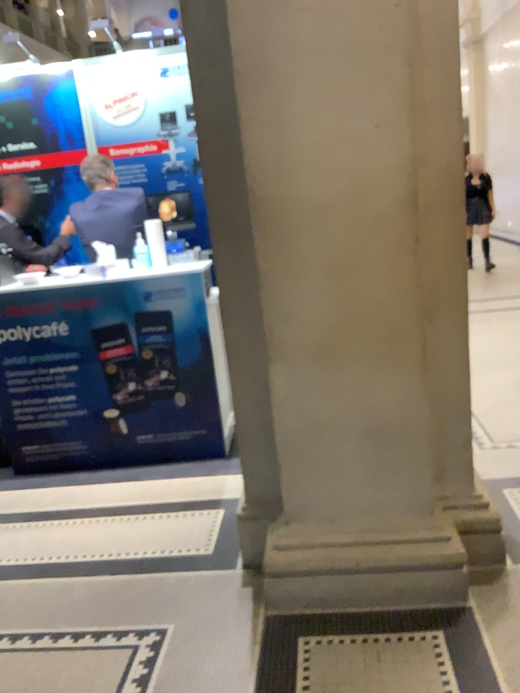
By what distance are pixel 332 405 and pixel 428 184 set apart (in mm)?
821

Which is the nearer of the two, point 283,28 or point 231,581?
point 283,28

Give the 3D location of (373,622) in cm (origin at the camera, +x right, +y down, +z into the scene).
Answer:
(39, 96, 215)

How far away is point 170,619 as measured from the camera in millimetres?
2284

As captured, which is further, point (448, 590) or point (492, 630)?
point (448, 590)

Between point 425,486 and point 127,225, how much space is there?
2.38 m

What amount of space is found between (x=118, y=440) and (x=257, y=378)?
159cm

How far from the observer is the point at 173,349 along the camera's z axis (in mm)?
3520

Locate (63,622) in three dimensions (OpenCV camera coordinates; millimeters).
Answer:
(-744, 1044, 2360)

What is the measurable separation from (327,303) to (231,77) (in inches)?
32.6

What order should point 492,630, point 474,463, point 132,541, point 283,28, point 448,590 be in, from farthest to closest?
1. point 474,463
2. point 132,541
3. point 448,590
4. point 492,630
5. point 283,28

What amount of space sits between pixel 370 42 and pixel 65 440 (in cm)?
274

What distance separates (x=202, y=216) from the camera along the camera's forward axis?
235 centimetres

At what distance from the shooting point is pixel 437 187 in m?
2.15

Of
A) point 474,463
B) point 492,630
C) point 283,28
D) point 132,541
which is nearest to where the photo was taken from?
point 283,28

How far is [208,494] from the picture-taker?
3.22m

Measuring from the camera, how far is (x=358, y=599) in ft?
7.30

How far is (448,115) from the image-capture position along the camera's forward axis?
2.12m

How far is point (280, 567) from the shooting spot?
225 centimetres

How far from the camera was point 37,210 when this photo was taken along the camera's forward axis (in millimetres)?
4074

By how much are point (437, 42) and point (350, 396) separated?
3.97 ft

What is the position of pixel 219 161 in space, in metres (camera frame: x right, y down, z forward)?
(-0.14, -0.65, 2.20)

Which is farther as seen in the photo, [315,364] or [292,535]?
[292,535]
